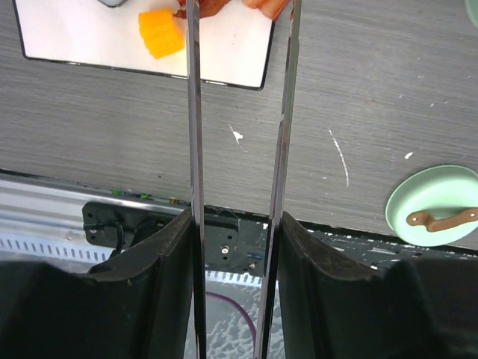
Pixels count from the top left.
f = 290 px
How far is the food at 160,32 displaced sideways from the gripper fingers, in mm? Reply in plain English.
For the food at 160,32: 59 mm left.
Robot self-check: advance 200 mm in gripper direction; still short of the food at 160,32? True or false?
false
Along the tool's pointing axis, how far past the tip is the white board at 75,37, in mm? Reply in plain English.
168 mm.
